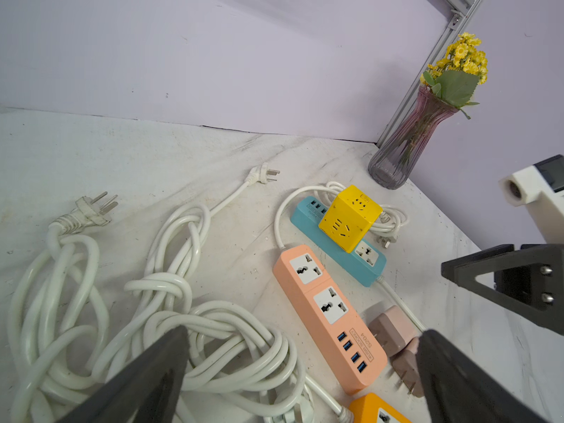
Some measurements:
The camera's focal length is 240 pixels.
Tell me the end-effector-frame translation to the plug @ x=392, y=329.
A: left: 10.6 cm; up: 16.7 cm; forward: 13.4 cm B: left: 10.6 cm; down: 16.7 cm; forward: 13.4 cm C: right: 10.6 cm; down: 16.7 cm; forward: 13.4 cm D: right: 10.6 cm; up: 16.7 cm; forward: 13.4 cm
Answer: C
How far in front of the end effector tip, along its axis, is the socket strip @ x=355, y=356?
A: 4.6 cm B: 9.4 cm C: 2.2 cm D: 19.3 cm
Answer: B
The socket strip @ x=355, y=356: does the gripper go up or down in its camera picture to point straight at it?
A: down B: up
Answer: A
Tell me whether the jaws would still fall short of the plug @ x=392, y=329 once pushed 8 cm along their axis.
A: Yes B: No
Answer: A
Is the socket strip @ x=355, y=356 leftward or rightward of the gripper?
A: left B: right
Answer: B
